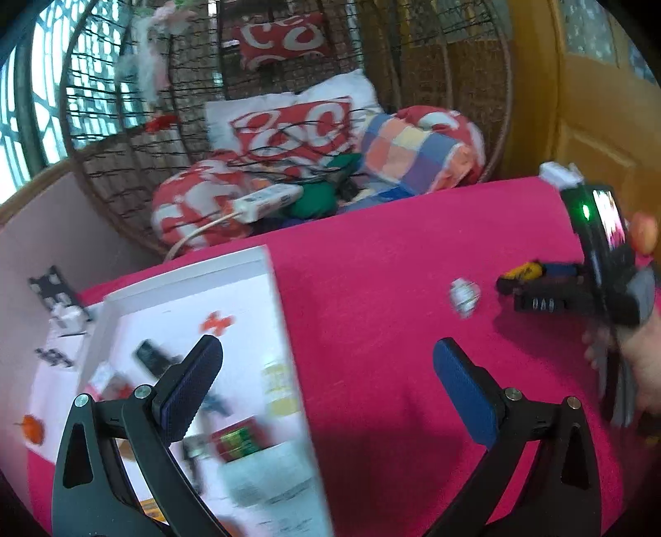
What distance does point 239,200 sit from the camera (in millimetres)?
386

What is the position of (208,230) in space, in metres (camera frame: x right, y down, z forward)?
(-0.189, -0.063, 0.367)

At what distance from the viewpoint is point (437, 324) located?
223mm

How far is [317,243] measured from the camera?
339 millimetres

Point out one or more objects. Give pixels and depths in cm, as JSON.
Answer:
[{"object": "white power strip", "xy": [269, 203], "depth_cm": 39.6}, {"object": "wicker hanging chair", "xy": [455, 83], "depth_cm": 47.9}, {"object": "shallow white rectangular tray", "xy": [249, 330], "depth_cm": 24.4}]

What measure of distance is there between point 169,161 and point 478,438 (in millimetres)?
763

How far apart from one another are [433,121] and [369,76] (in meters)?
0.463

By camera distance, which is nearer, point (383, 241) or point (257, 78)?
point (383, 241)

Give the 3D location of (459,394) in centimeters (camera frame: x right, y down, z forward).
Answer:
(5.0, 4.7, 7.9)

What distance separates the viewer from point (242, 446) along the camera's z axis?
0.446ft

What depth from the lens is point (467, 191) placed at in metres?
0.391

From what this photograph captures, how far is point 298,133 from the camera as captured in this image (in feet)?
2.156

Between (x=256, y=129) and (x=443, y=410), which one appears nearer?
(x=443, y=410)

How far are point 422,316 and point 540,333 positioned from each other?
135 mm

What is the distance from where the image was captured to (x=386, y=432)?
0.157m

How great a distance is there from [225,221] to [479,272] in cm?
37.6

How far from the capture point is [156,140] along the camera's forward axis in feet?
1.637

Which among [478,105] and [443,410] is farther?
[478,105]
